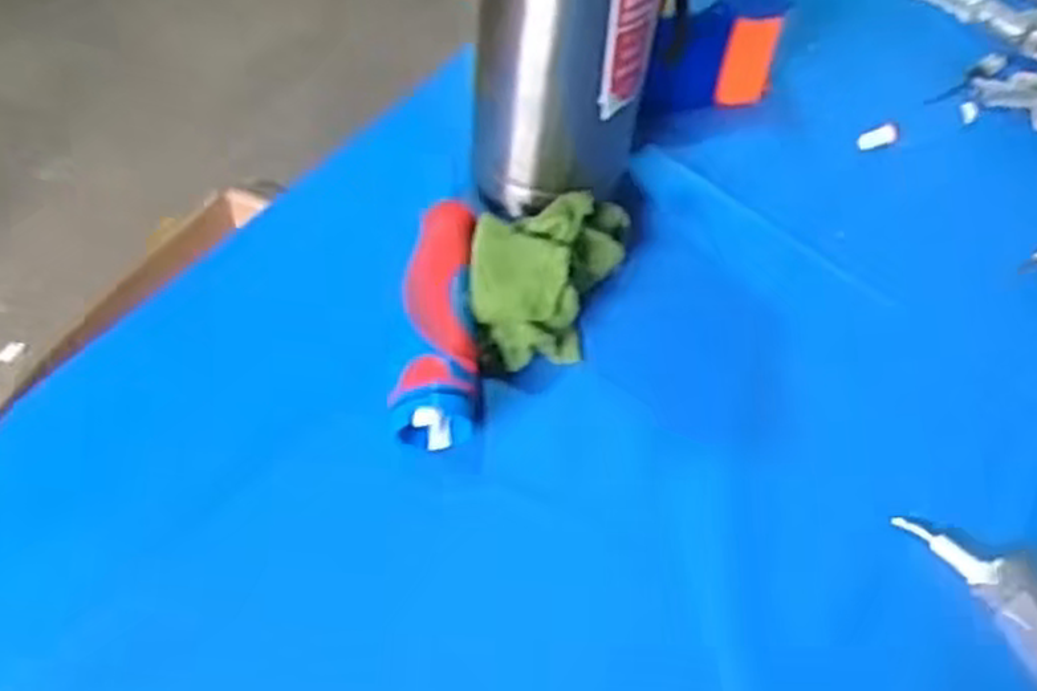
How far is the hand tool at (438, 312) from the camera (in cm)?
45.2
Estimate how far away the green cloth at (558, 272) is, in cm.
47.5
